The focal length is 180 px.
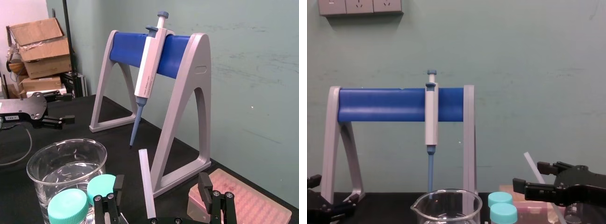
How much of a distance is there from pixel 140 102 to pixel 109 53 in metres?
0.216

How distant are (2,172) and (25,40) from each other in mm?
1525

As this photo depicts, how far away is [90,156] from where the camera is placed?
27.4cm

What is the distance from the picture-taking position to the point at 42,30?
5.060 feet

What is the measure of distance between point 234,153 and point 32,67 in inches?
67.73

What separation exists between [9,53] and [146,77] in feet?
5.757

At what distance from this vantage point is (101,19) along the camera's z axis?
1.227 metres

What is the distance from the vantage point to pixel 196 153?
0.456 metres

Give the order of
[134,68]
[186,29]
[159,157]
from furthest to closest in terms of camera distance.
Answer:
[134,68]
[186,29]
[159,157]

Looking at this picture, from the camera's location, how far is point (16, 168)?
0.381 meters

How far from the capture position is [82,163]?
0.276 meters

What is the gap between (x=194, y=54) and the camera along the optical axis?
0.263 metres

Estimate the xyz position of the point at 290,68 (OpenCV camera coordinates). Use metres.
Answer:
(0.383, -0.129, 0.503)

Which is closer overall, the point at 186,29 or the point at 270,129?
the point at 270,129

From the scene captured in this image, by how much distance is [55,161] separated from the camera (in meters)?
0.262

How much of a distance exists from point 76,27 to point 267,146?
167.9cm

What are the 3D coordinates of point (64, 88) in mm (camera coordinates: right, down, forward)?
(-812, -248, 1708)

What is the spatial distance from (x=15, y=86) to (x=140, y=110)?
2.492m

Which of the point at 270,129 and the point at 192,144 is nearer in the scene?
the point at 270,129

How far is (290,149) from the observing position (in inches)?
21.52

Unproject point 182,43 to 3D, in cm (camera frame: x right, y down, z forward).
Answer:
(5.0, -11.2, 28.8)

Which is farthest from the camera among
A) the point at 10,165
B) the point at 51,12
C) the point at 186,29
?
the point at 51,12
